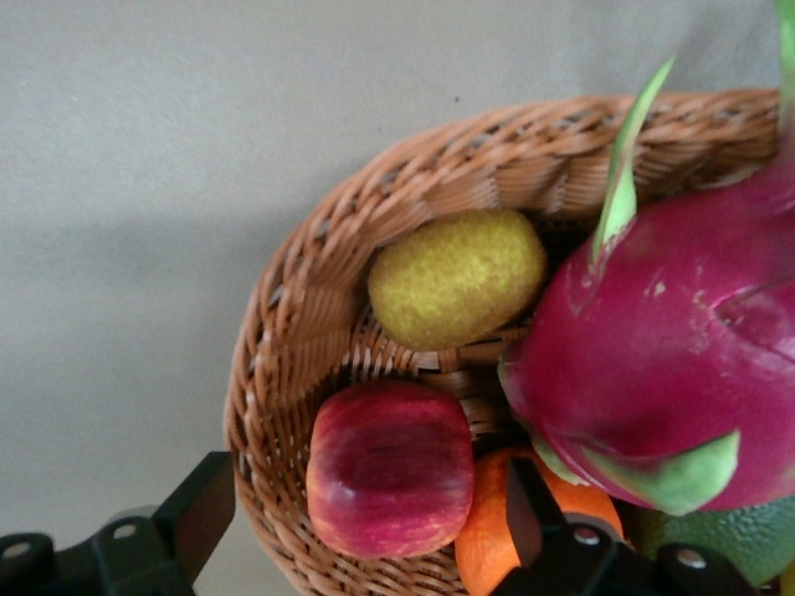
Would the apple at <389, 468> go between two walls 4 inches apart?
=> Yes
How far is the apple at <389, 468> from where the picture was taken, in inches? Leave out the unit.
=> 7
